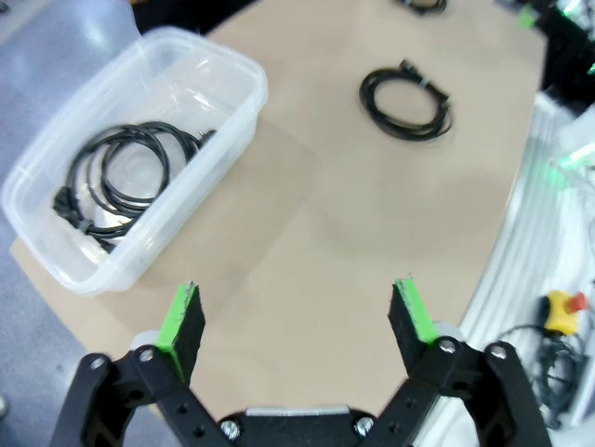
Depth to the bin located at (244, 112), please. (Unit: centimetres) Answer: 35.4 cm
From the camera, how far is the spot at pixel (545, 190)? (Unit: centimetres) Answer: 66.2 cm
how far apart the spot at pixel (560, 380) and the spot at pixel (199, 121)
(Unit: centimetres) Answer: 85.6 cm
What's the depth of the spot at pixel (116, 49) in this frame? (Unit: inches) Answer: 66.6 in
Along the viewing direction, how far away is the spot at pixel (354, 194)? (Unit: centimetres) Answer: 45.4 cm
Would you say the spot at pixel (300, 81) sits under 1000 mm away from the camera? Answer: Yes
